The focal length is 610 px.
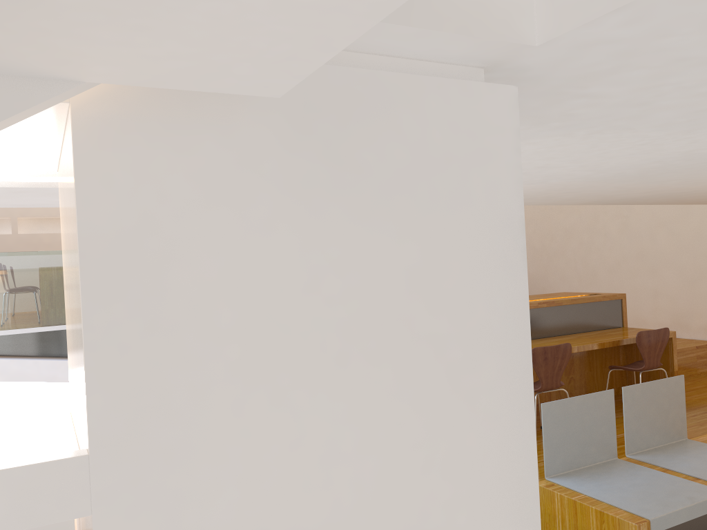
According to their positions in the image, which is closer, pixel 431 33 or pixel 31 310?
pixel 431 33

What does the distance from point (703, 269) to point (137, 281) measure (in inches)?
283

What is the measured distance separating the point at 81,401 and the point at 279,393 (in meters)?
0.17

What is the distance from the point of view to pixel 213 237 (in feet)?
1.76

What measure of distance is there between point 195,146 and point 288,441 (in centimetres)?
28

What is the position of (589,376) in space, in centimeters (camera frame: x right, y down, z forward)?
(210, 99, 545)

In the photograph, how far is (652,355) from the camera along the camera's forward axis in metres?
4.79

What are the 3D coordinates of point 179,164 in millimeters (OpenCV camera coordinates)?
(-149, -86, 524)

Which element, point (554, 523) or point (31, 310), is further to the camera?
point (31, 310)

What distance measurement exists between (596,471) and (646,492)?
282 millimetres

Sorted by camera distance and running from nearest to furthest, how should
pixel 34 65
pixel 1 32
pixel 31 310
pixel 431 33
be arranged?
1. pixel 1 32
2. pixel 34 65
3. pixel 431 33
4. pixel 31 310

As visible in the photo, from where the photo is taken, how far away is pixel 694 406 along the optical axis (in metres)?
5.05

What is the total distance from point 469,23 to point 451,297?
11.0 inches

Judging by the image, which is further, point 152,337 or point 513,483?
point 513,483

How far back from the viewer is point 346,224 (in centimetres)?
60

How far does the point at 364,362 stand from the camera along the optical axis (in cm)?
60

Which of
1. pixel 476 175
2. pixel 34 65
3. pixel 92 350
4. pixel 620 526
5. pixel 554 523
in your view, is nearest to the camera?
pixel 34 65

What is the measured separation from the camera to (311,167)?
0.58 metres

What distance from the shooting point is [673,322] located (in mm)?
6868

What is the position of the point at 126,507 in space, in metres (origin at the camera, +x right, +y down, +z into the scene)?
(-0.19, 0.20, 0.50)

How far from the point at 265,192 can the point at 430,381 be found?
259 mm

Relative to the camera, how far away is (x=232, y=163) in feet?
1.79

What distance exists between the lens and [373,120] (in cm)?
61
